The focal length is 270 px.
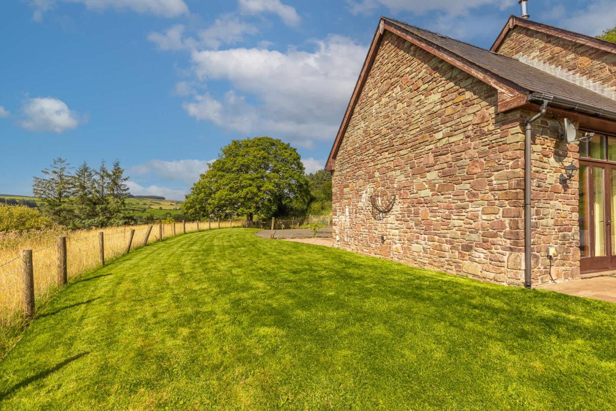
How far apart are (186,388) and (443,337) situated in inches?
138

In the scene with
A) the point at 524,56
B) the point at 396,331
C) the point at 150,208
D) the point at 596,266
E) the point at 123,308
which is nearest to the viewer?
the point at 396,331

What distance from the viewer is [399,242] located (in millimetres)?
9523

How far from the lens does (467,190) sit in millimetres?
6988

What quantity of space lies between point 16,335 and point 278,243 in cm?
1171

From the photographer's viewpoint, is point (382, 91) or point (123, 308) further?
point (382, 91)

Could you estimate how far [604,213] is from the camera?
690 centimetres

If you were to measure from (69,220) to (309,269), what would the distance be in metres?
30.4

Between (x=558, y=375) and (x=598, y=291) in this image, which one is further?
(x=598, y=291)

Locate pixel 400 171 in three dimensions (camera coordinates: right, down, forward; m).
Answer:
(3.26, -1.20, 9.45)

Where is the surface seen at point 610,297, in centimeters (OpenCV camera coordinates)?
(569, 173, 504)

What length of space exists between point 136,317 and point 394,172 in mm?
8581

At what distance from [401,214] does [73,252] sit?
1099 centimetres

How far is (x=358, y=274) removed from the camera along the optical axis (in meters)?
7.62

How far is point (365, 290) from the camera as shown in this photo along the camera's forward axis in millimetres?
6094

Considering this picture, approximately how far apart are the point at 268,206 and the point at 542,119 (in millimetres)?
29403

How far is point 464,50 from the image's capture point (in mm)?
8961

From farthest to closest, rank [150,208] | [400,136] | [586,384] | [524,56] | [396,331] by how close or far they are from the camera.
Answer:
[150,208] > [524,56] > [400,136] > [396,331] > [586,384]

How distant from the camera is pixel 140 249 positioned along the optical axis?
13.8 metres

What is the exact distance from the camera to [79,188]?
90.5 ft

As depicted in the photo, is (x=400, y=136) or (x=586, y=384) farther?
(x=400, y=136)

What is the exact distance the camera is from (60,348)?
3.93m

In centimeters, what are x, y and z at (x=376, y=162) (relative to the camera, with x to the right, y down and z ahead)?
(276, -175, 1084)
